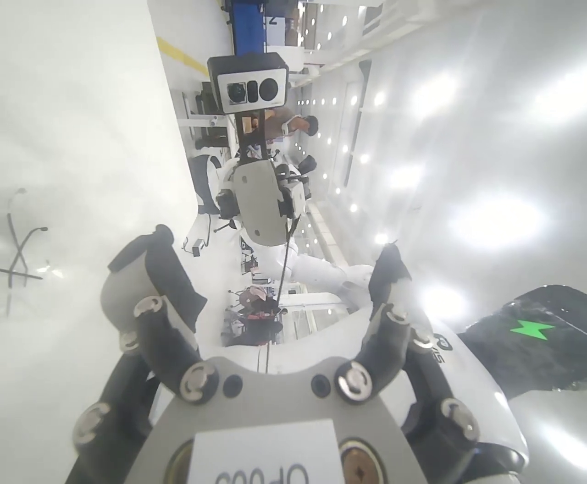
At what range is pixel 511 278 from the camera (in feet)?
10.11

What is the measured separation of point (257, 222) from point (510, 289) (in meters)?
4.63

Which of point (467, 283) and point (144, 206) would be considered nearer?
point (144, 206)

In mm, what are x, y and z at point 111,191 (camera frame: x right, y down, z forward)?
(-277, -79, 331)

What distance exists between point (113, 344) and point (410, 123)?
5429 mm

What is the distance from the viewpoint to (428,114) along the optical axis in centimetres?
387.7

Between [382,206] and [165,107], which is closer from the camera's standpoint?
[165,107]

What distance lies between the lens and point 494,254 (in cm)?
322.6

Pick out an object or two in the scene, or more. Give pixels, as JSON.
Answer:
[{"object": "zip tie", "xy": [282, 283]}]

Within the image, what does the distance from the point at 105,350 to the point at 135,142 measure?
367 mm

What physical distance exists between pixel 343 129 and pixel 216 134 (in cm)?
432.4

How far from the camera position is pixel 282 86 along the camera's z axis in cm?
19.0

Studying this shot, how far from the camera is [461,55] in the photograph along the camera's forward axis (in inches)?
131.80

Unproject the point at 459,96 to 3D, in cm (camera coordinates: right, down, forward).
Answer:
(297.6, -242.0, 342.7)

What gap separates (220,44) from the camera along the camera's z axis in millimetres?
3897

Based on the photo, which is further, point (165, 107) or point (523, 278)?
point (523, 278)

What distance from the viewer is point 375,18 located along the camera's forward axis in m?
4.29

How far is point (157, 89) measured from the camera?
490mm
